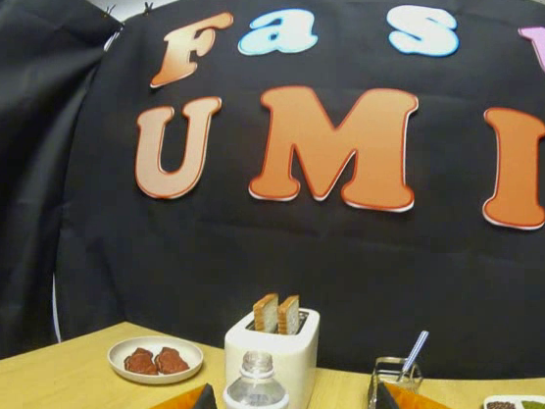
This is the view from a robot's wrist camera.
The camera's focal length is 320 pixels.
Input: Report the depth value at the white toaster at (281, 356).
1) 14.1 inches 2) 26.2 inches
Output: 1
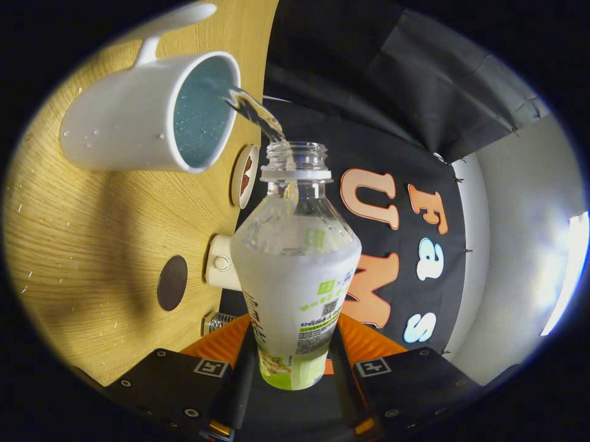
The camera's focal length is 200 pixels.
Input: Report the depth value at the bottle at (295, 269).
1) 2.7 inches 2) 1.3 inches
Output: 1
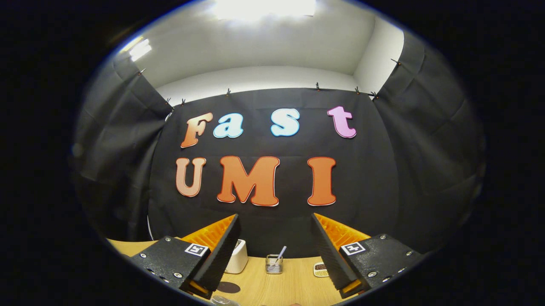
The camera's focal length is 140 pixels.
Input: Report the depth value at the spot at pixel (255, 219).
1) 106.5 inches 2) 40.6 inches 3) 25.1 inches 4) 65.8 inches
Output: 3
